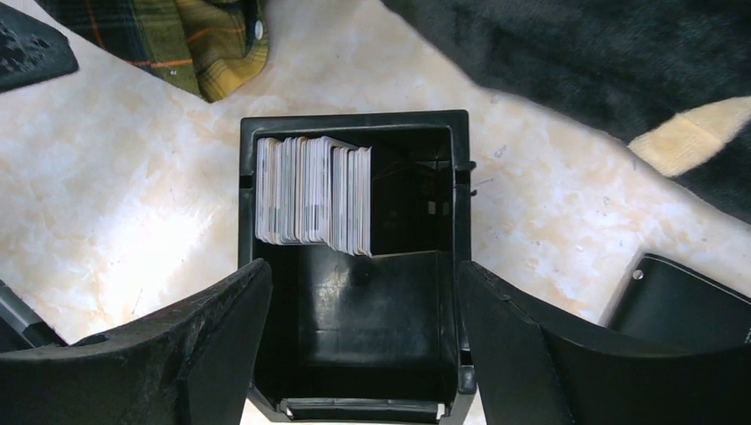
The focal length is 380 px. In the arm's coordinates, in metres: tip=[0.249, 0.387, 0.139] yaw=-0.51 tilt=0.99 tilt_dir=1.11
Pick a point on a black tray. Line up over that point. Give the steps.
Black tray: pixel (363, 360)
Spot straight below the gripper: (381, 265)
Offset right in the image: about -0.013 m
Offset up in the image: about -0.066 m
Image right, in the arm's axes = (cos(yaw), sin(yaw)) = (cos(-0.51), sin(-0.51)) = (0.873, -0.488)
Image up, in the arm's axes = (-sin(yaw), cos(yaw)) = (0.488, 0.873)
Move = offset right * image right + offset up * image up = -0.013 * (0.873, -0.488) + (-0.066) * (0.488, 0.873) = (-0.044, -0.051) m
Target = tip + move = (0.249, 0.387) + (-0.044, -0.051) = (0.205, 0.336) m
Distance to move = sqrt((-0.044)^2 + (-0.051)^2) = 0.067 m
Already lined up (within 0.02 m)? 0.067 >= 0.02, so no
